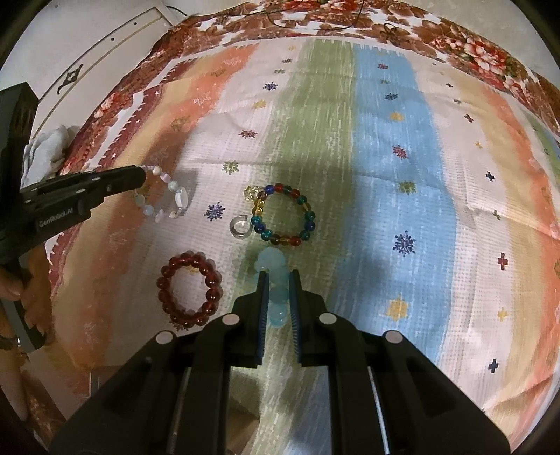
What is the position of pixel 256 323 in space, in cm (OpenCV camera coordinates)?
(-0.9, 3.7, 7.7)

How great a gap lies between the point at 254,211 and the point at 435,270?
18.6cm

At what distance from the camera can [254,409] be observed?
13.8 cm

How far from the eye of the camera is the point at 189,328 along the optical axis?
175 millimetres

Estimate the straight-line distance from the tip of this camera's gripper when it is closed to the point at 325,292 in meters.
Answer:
0.059

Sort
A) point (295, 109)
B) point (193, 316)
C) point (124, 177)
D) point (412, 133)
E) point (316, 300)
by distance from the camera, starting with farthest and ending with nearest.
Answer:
point (295, 109) → point (412, 133) → point (193, 316) → point (124, 177) → point (316, 300)

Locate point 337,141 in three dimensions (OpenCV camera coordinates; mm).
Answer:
(66, -98, 230)

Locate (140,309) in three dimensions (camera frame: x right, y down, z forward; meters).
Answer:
(-0.152, 0.090, 0.186)

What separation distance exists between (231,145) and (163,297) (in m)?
0.194

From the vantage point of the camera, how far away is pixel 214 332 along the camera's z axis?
2.69 inches

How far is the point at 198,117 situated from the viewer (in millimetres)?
292

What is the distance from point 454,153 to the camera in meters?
0.197

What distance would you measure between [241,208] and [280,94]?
0.652 feet

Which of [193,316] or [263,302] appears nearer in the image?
[263,302]

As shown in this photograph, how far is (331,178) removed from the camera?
0.695ft

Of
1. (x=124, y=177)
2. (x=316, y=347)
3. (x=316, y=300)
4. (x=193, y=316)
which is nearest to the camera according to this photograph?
(x=316, y=347)

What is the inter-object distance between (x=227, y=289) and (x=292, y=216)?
9.1 cm

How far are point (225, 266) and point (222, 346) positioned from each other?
0.136m

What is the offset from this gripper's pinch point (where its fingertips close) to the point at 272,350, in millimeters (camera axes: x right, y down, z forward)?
(-8, 67, 30)

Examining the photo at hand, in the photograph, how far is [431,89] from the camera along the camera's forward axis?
25.2 cm

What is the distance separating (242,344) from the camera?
0.068 meters

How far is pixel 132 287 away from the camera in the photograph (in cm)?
19.6

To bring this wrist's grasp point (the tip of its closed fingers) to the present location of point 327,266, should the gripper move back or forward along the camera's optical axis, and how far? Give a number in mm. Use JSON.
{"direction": "forward", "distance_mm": 51}

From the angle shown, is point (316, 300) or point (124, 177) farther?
point (124, 177)

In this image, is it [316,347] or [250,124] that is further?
[250,124]

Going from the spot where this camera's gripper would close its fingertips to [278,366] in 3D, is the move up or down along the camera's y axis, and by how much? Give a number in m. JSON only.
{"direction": "down", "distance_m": 0.080}

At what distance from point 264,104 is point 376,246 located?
244mm
